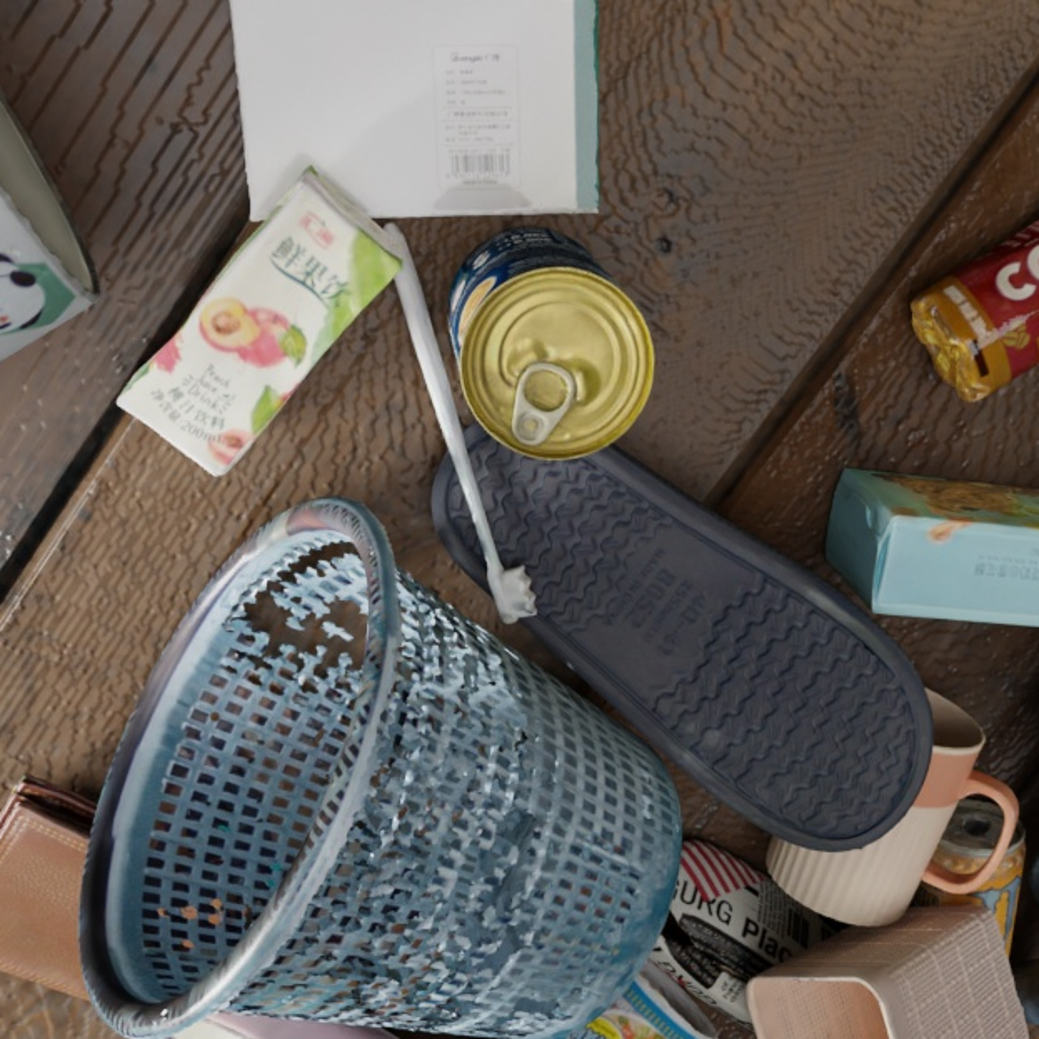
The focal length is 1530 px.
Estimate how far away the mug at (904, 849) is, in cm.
77.5
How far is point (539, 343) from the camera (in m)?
0.598
